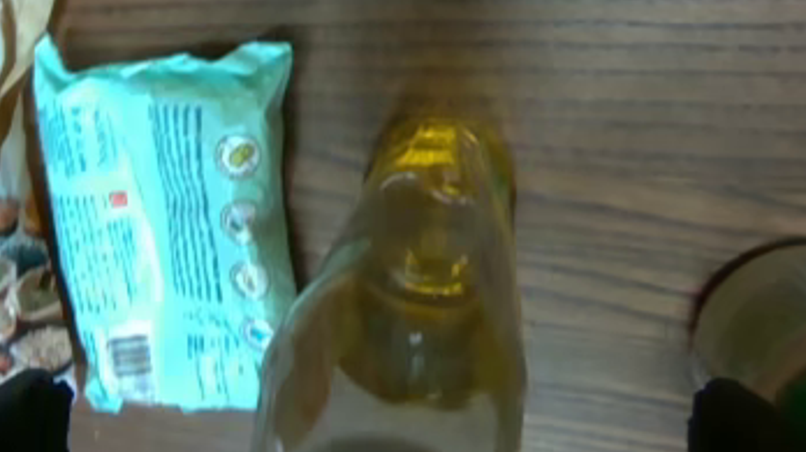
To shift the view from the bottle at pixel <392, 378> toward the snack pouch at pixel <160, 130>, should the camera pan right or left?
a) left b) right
a
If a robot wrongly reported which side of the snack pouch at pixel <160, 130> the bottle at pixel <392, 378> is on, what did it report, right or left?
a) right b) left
b
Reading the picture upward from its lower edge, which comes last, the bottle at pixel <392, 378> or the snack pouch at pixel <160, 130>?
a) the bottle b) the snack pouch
b
